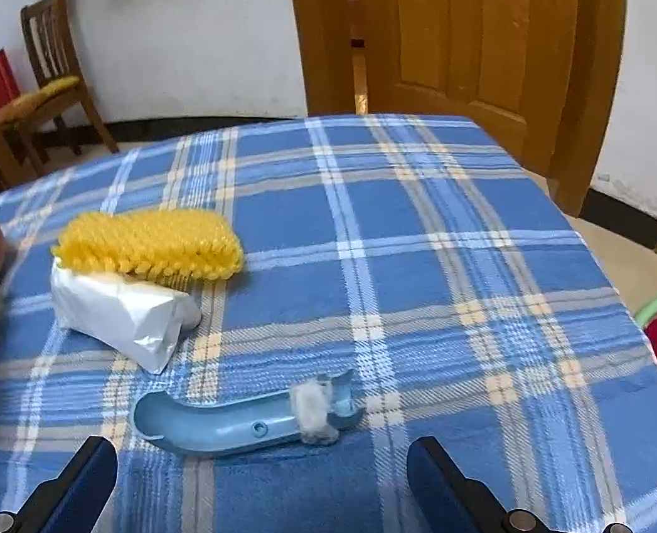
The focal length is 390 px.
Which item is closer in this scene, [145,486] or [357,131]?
[145,486]

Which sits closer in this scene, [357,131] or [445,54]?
[357,131]

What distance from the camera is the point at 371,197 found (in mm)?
226

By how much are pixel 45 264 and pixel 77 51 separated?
1.765 meters

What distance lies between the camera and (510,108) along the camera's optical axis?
123.6cm

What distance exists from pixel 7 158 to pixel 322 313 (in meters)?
1.325

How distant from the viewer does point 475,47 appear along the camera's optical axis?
1.167 meters

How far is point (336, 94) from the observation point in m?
1.283

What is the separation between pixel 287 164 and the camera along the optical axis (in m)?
0.257

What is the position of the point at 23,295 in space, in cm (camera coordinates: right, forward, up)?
(-18.0, 18.0, -1.0)

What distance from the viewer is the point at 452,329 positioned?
0.512 ft

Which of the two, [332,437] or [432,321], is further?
[432,321]

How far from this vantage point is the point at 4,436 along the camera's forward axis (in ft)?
0.378

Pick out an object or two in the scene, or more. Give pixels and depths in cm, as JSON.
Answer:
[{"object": "white packet", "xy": [123, 313], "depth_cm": 13.3}, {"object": "yellow scrubber", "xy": [149, 247], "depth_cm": 14.6}]

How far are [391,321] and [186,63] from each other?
4.919 feet

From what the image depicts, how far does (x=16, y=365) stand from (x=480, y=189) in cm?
28.5

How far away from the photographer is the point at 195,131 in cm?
152.4

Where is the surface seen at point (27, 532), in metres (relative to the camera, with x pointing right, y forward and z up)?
(-0.060, 0.047, -0.052)
